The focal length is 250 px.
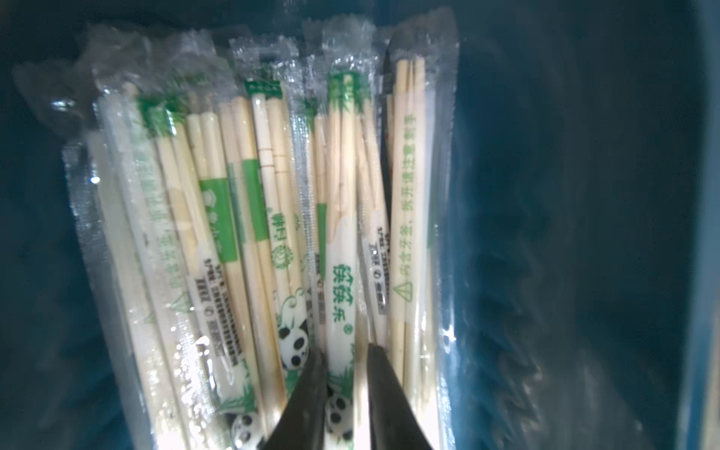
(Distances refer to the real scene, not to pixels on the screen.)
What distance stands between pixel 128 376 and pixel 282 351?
5.4 cm

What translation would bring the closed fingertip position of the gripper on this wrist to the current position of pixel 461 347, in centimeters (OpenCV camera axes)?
(4.5, -0.2, 0.7)

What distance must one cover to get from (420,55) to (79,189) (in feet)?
0.355

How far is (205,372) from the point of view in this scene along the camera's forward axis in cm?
7.9

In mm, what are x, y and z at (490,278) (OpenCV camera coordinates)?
(52, 21, 92)

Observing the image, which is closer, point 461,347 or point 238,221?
point 238,221

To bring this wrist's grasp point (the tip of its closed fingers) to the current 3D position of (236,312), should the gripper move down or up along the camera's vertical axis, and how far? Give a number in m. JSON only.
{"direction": "up", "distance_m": 0.022}

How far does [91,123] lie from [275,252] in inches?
2.47

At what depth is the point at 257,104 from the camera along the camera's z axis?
7.8 centimetres

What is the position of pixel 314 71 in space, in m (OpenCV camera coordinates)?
(-0.011, -0.042, 0.077)

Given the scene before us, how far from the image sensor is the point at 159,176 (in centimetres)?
7.5

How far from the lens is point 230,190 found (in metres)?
0.079

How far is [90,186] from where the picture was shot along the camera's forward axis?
0.075m

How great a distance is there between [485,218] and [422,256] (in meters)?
0.029

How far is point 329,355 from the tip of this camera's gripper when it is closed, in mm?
16

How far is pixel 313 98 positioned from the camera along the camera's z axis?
0.258 ft

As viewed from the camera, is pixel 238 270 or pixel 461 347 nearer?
pixel 238 270

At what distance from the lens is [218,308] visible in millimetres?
79

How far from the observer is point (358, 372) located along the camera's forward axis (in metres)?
0.087

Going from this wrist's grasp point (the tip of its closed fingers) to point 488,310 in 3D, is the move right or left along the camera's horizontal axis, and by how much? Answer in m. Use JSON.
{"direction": "right", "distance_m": 0.052}

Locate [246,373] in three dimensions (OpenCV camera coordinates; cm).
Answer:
(-3.4, 4.8, 8.3)

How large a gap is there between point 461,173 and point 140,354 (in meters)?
0.117

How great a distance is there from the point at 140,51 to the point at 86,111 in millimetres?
24

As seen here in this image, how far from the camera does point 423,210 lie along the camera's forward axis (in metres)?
0.077
